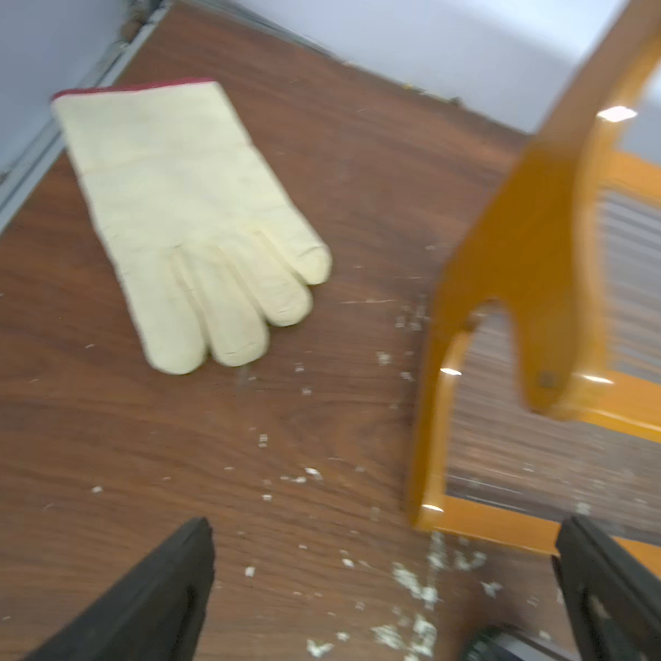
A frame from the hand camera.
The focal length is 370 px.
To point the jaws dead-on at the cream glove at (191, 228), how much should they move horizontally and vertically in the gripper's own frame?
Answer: The sideways and vertical offset from the gripper's axis to the cream glove at (191, 228) is 14.0 centimetres left and 2.4 centimetres up.
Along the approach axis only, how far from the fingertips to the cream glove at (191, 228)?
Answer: 21.4 centimetres along the approach axis.
